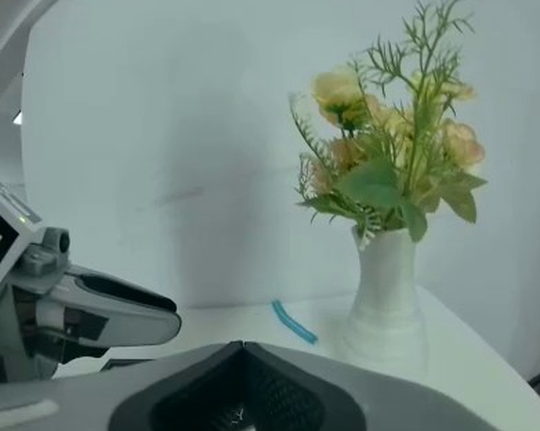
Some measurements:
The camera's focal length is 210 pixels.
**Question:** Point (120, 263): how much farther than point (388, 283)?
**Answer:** 32.7 cm.

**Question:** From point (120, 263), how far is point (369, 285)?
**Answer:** 59.1 cm.

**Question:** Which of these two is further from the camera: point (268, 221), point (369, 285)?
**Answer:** Point (268, 221).

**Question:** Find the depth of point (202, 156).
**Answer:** 44.0 cm.

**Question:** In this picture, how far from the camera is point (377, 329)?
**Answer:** 15.5 cm.

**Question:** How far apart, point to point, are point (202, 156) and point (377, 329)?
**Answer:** 43.5 cm.

